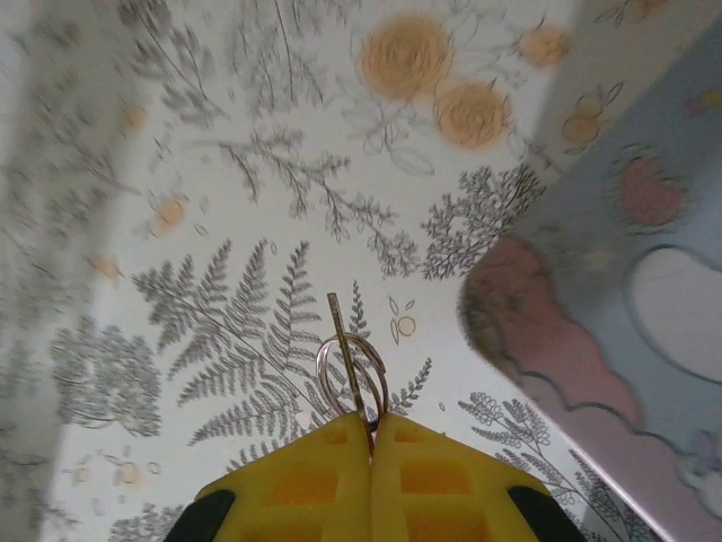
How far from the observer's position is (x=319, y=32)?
205 millimetres

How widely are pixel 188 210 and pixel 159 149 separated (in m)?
0.038

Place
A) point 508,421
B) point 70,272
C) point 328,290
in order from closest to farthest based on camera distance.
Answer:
1. point 508,421
2. point 328,290
3. point 70,272

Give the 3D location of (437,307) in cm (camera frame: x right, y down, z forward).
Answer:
(2.9, 1.5, 17.5)

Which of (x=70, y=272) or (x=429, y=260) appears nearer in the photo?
(x=429, y=260)

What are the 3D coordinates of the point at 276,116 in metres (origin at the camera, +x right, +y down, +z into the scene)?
(-0.041, -0.071, 0.204)

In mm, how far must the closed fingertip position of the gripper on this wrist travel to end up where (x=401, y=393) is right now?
83

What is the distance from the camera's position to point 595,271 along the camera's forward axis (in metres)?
0.094

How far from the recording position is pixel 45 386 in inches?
8.54

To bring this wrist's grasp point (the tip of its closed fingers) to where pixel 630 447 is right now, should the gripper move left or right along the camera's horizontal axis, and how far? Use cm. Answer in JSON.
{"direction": "right", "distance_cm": 5.2}

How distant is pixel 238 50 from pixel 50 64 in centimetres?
12.0

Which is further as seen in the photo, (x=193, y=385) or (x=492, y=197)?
(x=193, y=385)

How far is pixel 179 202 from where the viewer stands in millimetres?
211

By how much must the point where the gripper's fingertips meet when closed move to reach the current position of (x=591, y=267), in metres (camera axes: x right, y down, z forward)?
(0.048, -0.036, 0.001)

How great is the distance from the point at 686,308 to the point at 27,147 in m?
0.305

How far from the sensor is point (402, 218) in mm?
183

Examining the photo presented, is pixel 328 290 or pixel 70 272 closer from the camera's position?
pixel 328 290

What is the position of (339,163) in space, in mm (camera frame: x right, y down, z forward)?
(-11, -47, 193)

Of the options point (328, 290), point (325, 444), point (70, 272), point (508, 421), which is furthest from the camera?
point (70, 272)

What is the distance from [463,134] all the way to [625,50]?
0.069 metres

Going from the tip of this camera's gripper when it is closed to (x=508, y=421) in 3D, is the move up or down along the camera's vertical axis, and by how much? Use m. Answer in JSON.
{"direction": "down", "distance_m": 0.020}

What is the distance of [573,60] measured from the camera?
174 millimetres

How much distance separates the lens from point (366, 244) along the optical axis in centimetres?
18.5

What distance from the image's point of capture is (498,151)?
177 mm

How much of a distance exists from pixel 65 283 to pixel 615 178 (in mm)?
244

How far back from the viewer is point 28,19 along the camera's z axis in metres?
0.254

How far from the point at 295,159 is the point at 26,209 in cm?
15.7
